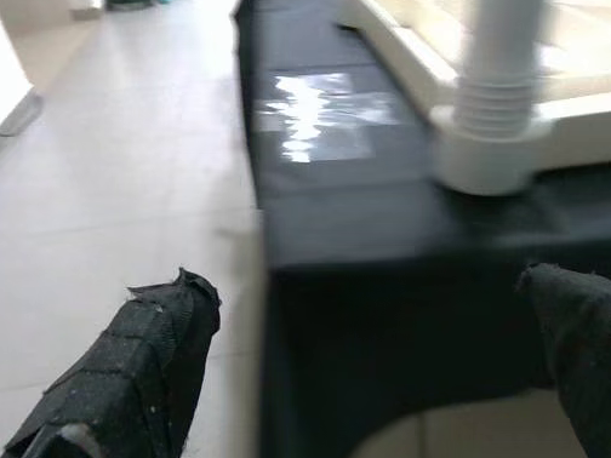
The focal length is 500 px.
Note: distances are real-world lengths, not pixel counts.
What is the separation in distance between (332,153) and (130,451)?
0.824 ft

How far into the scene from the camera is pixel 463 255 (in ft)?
0.73

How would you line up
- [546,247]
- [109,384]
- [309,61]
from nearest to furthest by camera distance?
[109,384] < [546,247] < [309,61]

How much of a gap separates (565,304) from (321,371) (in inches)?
6.39

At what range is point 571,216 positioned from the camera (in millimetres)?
233

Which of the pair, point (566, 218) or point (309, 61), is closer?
point (566, 218)

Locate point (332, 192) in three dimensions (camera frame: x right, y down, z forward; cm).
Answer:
(1.5, -2.0, 26.7)

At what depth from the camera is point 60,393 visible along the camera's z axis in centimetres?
6.8

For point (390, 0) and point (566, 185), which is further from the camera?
point (390, 0)

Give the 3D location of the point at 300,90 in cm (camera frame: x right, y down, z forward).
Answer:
(-0.3, -11.0, 39.7)

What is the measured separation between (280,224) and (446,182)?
94mm

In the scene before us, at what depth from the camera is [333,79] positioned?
0.41 m

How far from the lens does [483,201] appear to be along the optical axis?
0.813 ft

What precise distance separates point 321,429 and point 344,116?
0.685 ft

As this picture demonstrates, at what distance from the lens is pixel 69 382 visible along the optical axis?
0.07 meters

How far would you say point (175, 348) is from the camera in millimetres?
81

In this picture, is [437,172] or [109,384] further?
[437,172]

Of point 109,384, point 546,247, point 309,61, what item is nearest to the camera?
point 109,384

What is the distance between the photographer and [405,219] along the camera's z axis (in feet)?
0.79

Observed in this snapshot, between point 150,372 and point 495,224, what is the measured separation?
0.644ft

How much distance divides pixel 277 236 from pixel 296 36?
337 millimetres

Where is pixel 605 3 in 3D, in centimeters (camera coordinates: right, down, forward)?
(28.5, -21.5, 45.4)

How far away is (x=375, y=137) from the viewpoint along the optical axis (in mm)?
315
